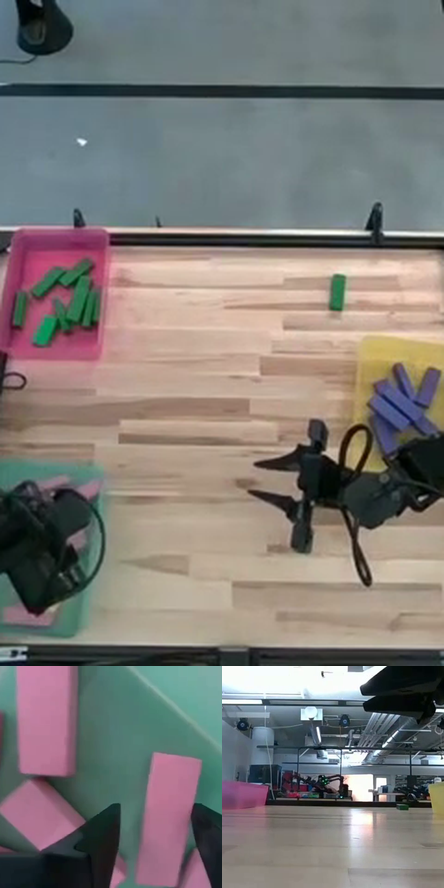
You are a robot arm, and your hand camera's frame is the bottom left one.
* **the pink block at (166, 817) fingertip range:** 1 centimetre
